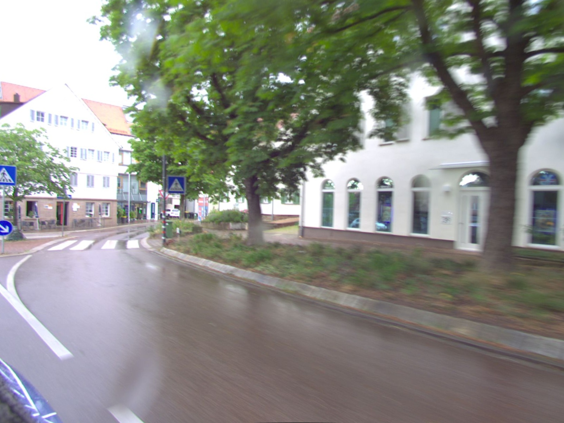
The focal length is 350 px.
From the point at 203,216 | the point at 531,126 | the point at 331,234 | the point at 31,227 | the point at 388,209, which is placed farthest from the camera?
the point at 203,216

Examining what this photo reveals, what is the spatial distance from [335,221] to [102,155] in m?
29.1

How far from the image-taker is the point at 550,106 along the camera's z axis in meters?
5.60

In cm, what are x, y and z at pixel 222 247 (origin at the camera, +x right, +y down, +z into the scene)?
(-200, 119, 1198)

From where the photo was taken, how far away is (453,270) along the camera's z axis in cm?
647

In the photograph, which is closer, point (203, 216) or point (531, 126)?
point (531, 126)

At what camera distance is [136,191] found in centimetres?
5010

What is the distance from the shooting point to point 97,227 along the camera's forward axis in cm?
3637

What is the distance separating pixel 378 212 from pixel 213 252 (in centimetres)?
797

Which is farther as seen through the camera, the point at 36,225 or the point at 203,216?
the point at 203,216

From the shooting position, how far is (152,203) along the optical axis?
5111cm

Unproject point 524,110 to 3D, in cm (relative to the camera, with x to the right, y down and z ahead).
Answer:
(418, -170, 585)

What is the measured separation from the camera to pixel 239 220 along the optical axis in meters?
27.9

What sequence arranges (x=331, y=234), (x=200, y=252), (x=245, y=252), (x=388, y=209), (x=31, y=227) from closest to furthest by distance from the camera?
(x=245, y=252) → (x=200, y=252) → (x=388, y=209) → (x=331, y=234) → (x=31, y=227)

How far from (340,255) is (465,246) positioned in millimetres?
6131

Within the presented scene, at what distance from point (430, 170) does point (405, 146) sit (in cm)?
158

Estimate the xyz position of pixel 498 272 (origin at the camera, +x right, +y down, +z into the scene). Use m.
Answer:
(3.66, 0.99, 5.76)

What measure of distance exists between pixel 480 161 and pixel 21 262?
15631 millimetres

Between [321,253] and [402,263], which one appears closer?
[402,263]

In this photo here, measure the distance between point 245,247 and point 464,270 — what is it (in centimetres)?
705

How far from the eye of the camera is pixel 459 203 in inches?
500

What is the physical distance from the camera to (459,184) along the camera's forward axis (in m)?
12.7

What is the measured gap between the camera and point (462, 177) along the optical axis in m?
12.6
